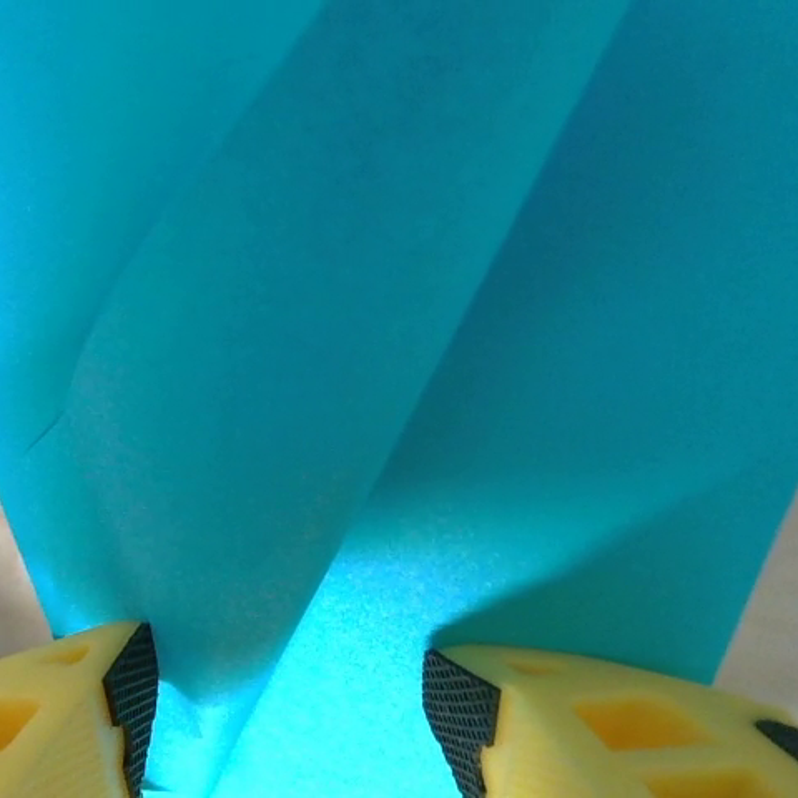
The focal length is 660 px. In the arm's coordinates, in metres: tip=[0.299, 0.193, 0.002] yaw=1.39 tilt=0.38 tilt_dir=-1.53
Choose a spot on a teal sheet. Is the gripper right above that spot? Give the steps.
Teal sheet: pixel (378, 331)
Where the gripper would land: (308, 651)
Gap right in the image ≈ 0.007 m
Gap up in the image ≈ 0.050 m
Image right, in the arm's axes = (cos(yaw), sin(yaw)) = (cos(1.39), sin(1.39)) = (0.180, 0.984)
Image up, in the arm's axes = (-sin(yaw), cos(yaw)) = (-0.984, 0.180)
Move = gap right × image right + gap up × image up = 0.007 × (0.180, 0.984) + 0.050 × (-0.984, 0.180) = (-0.048, 0.016) m
Target = tip + move = (0.299, 0.193) + (-0.048, 0.016) = (0.251, 0.209) m
Distance to move = √((-0.048)² + 0.016²) = 0.051 m
Lined up (within 0.02 m)? 0.051 ≥ 0.02, so no
